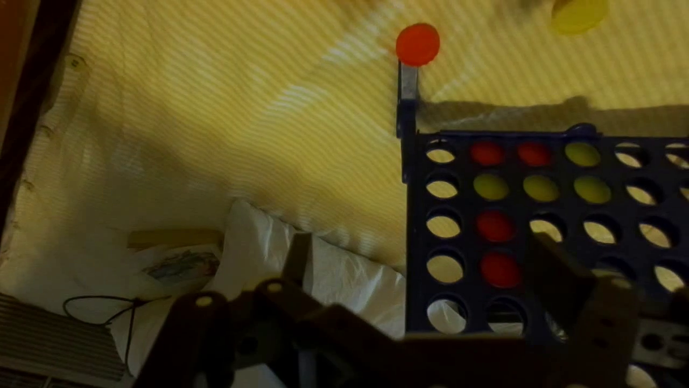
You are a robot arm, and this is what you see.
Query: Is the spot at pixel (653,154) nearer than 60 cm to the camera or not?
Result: Yes.
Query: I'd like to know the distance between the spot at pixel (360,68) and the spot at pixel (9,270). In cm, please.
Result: 80.3 cm
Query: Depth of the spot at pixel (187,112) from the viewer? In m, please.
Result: Depth: 0.367 m.
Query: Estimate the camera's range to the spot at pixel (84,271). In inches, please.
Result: I'd say 27.9 in.
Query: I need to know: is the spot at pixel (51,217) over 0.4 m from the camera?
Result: Yes.
